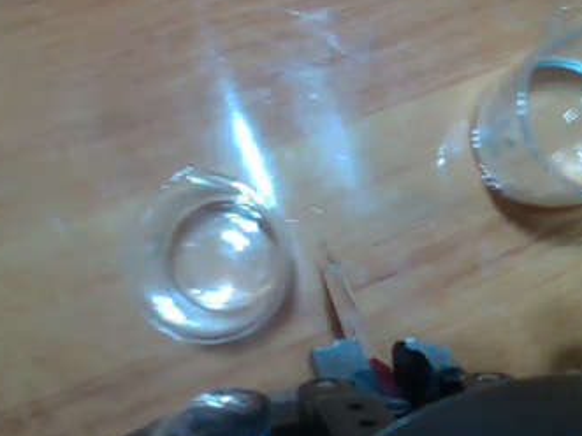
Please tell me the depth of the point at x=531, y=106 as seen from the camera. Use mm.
Estimated at 422 mm.
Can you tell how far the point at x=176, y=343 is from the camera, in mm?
420 mm from the camera.
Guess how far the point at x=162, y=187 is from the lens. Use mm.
Estimated at 424 mm.
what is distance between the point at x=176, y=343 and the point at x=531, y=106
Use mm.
The distance is about 224 mm.
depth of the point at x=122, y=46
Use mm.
Roughly 428 mm from the viewpoint.
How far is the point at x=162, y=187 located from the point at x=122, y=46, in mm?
Roughly 81 mm.
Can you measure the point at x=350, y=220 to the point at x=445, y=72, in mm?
It's about 94 mm.
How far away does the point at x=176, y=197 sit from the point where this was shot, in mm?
About 424 mm from the camera.
